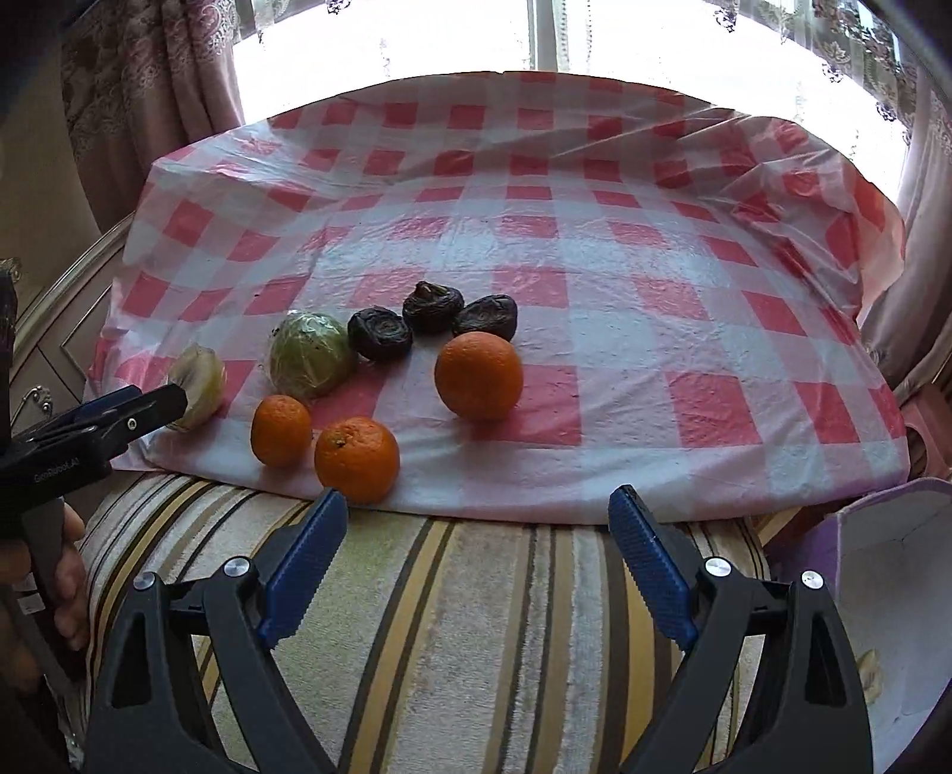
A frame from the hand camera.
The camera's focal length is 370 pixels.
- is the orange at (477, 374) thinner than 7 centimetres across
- yep
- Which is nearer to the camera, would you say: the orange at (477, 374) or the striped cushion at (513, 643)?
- the striped cushion
